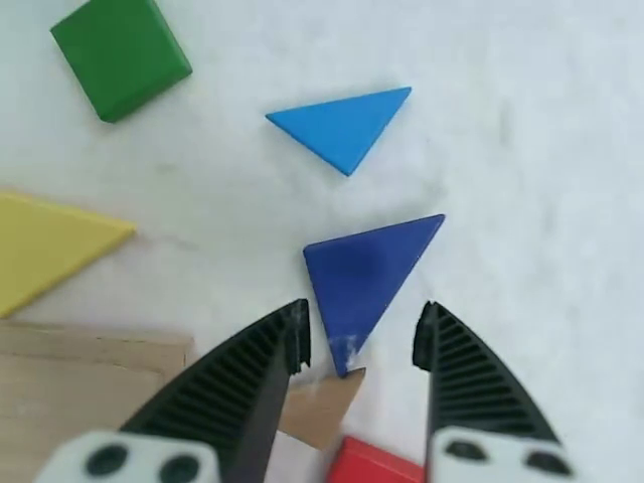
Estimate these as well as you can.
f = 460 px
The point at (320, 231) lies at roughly 0.175 m from the camera.
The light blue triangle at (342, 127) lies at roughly 0.162 m from the camera.
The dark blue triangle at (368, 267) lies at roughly 0.171 m from the camera.
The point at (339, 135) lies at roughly 0.163 m from the camera.
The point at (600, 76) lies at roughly 0.149 m from the camera.
